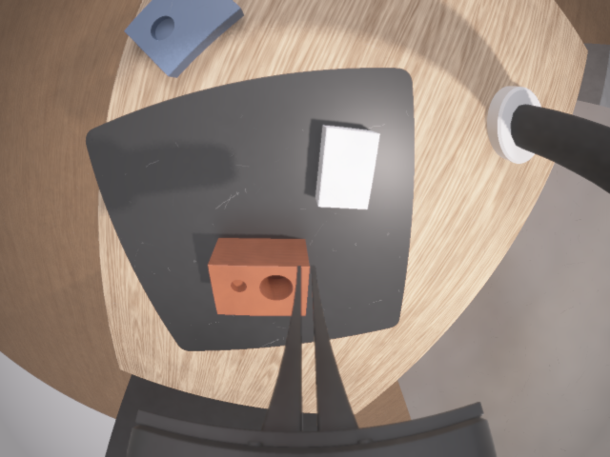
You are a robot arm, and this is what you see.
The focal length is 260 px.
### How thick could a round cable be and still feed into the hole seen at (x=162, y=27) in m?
0.022

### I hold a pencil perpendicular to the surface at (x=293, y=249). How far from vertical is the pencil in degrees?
90

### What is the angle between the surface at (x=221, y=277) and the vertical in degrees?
90

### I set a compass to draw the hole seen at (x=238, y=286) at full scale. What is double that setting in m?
0.015

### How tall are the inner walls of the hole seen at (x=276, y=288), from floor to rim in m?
0.033

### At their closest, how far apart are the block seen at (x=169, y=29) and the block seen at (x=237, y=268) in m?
0.163

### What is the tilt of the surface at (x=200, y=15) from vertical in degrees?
90

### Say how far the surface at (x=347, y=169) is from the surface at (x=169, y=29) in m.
0.199

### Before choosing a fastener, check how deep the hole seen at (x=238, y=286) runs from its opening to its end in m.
0.008

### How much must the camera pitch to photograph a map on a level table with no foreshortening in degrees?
28

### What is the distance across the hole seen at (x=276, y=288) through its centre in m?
0.031

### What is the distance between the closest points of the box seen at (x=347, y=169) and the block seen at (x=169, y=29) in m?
0.122

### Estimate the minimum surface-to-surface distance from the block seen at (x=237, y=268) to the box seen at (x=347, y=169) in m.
0.046

